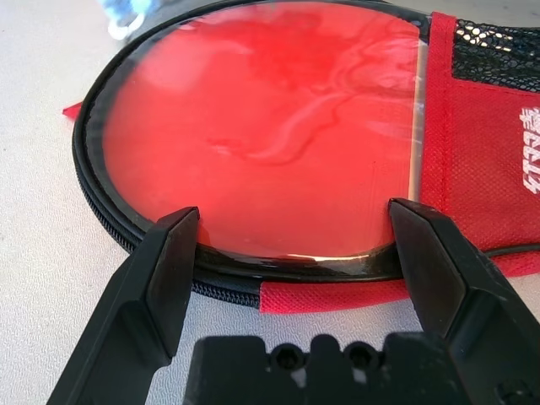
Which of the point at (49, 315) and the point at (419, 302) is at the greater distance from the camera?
The point at (49, 315)
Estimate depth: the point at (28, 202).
15.1cm
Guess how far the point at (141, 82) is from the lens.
16.6cm
